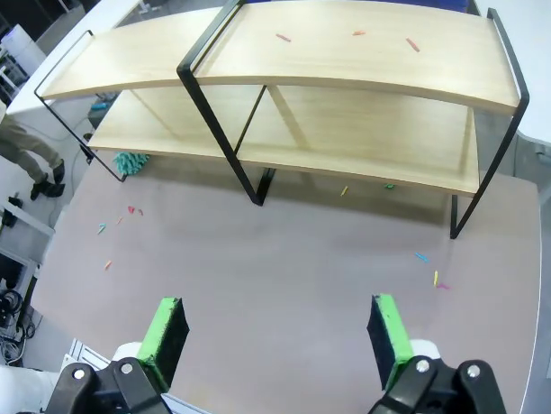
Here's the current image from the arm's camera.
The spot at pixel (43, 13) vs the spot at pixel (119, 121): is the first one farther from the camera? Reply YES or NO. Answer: YES
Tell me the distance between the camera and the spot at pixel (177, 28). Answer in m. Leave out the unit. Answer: 0.480
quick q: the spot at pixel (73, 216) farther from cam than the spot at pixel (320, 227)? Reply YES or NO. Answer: YES
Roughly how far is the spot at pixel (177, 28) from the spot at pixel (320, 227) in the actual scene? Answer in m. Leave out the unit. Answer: 0.451
